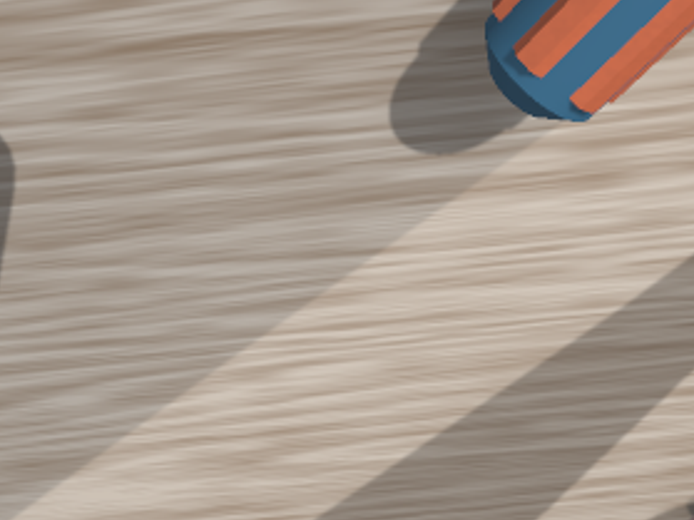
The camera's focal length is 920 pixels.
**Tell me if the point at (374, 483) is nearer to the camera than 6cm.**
no

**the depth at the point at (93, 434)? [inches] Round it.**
approx. 6in

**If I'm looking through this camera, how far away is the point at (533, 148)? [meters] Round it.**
approx. 0.10m

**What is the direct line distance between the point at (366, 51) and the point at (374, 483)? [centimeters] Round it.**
approx. 8cm

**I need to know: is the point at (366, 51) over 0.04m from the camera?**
yes

